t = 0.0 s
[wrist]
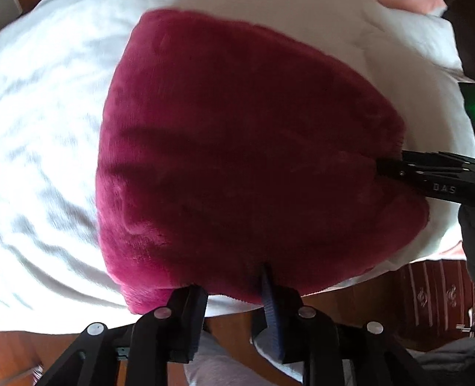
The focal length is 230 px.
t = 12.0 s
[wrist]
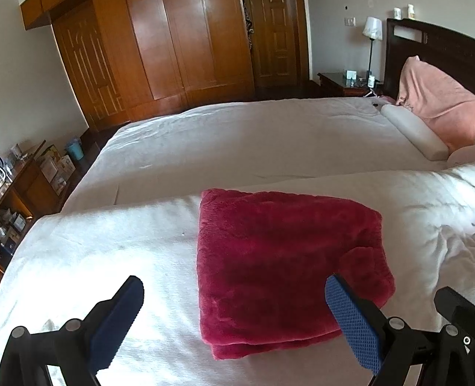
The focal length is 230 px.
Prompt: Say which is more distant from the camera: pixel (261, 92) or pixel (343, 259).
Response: Pixel (261, 92).

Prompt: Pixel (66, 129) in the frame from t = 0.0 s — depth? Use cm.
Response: About 19.2 centimeters.

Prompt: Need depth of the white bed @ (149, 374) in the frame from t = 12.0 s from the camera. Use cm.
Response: About 24.0 centimeters.

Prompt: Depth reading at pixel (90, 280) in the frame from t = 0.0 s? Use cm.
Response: About 18.7 centimeters.

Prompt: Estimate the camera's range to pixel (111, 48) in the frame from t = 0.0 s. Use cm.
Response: About 21.4 centimeters.

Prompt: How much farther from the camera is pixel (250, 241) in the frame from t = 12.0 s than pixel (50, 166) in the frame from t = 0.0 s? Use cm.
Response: 11.0 centimeters.

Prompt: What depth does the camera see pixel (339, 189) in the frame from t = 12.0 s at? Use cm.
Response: About 46.1 centimeters.

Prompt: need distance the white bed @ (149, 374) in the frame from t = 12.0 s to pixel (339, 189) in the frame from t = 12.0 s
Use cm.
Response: About 49.8 centimeters.

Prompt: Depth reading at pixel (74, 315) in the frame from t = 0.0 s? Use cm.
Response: About 19.8 centimeters.

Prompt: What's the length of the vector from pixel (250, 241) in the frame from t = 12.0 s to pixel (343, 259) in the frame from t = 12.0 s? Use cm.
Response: About 12.3 centimeters.

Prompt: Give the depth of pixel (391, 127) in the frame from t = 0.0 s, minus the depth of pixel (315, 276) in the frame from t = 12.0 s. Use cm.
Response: -6.3 centimeters.

